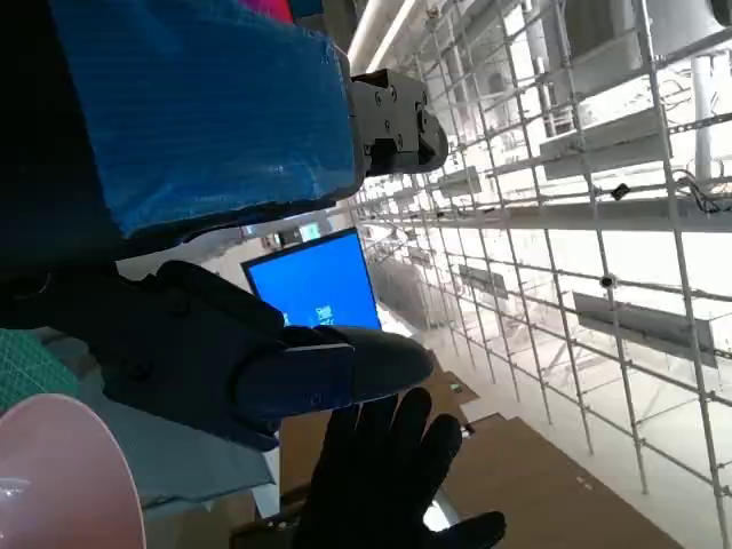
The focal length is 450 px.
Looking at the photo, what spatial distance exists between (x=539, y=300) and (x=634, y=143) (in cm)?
170.1

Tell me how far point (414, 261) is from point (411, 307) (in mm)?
677

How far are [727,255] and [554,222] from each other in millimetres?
1282

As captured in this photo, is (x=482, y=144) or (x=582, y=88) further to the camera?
(x=482, y=144)

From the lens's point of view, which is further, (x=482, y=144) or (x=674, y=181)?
(x=482, y=144)

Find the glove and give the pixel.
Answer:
[396,476]

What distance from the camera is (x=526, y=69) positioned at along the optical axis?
3348 mm

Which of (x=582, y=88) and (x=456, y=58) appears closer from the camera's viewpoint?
(x=582, y=88)

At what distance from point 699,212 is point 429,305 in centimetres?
411.1

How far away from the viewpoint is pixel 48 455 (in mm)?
311

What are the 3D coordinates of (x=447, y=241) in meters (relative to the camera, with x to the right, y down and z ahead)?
(1.027, -0.438, 5.547)

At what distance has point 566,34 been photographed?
2.869m

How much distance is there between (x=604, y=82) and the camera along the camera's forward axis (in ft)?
8.889

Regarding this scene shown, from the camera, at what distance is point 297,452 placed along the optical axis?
356.7 centimetres

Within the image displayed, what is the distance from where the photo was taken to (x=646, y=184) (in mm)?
2635

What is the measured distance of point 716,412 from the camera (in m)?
2.681

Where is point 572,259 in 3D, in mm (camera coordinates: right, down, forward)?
(1676, -148, 3603)

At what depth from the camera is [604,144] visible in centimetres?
285.7
